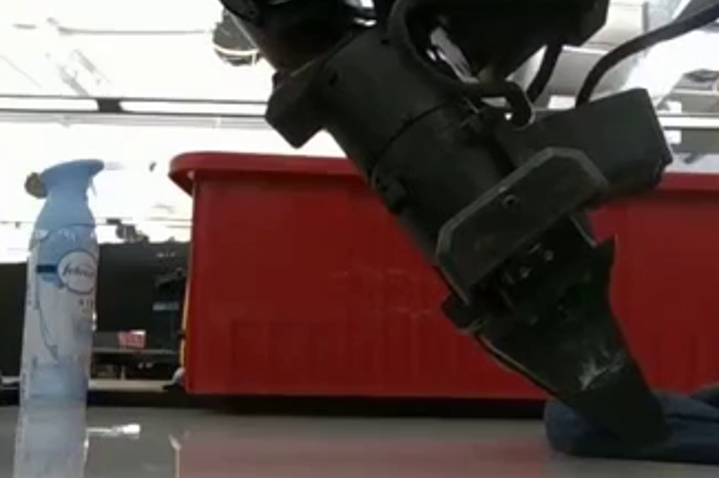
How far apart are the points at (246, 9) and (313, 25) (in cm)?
2.8
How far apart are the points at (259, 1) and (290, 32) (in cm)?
1.8
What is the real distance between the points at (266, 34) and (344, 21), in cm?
3.6
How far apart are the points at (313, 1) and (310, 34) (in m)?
0.015
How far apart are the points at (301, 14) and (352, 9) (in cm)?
3.3
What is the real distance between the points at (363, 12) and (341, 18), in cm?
3.0
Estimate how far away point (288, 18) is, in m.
0.307
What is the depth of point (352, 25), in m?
0.337
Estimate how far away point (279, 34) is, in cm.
31.3
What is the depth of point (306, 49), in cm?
32.8
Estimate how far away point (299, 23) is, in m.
0.307
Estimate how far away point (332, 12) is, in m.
0.315
